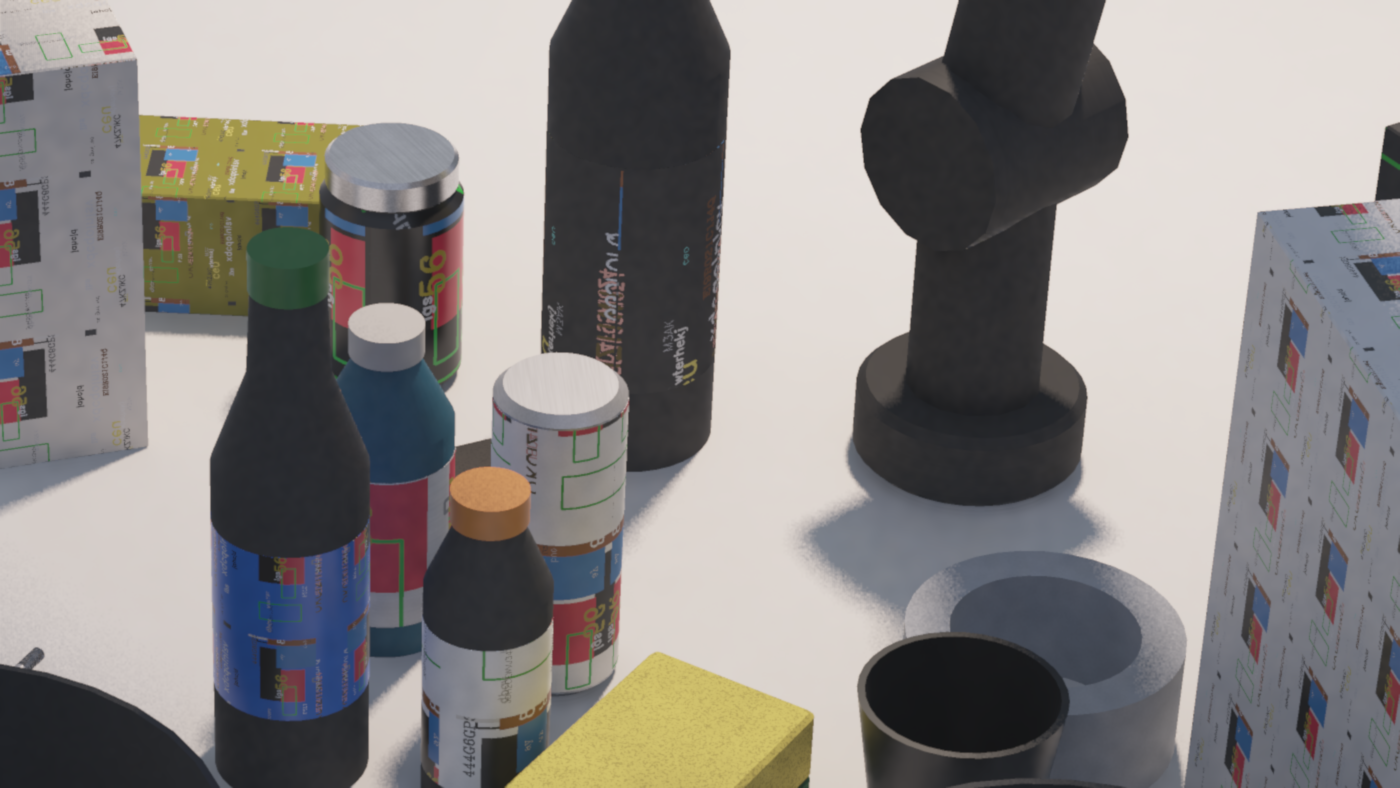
Q: distance from camera to the jar near (395, 234)? A rough figure will do. Don't use digits.
A: One hundred ninety centimetres
Q: How far off is the bottle near (290, 541) from whoever took this picture? A rough figure will do. Don't use digits.
A: One hundred sixty-four centimetres
Q: what depth is the can near (571, 498) at
A rough figure will do. Don't use digits.
A: One hundred seventy-two centimetres
Q: Does point (406, 130) appear deeper in the image than point (1102, 23)?
A: No
Q: camera to point (465, 433) longer than camera to point (927, 779)?
A: Yes
Q: dist point (465, 433) to the can near (571, 498)? A rough figure will do. Don't use digits.
A: Twenty-two centimetres
Q: What distance separates point (1106, 316) from the camera? A rough figure will do. Don't use digits.
A: Two hundred four centimetres
Q: I need to know: is point (1193, 610) over 400 centimetres from the camera?
A: No
